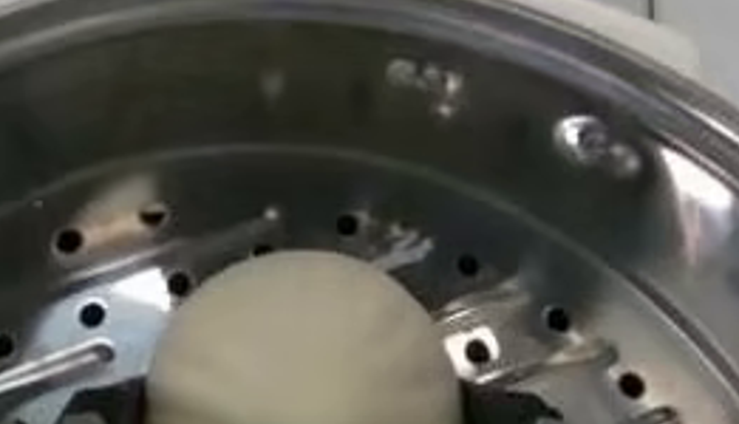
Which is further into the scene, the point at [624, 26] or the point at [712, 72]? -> The point at [712, 72].
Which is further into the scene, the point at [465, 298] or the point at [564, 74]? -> The point at [465, 298].
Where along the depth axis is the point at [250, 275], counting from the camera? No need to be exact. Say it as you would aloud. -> Twenty-four centimetres.
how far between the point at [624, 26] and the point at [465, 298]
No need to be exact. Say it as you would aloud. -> Eight centimetres.
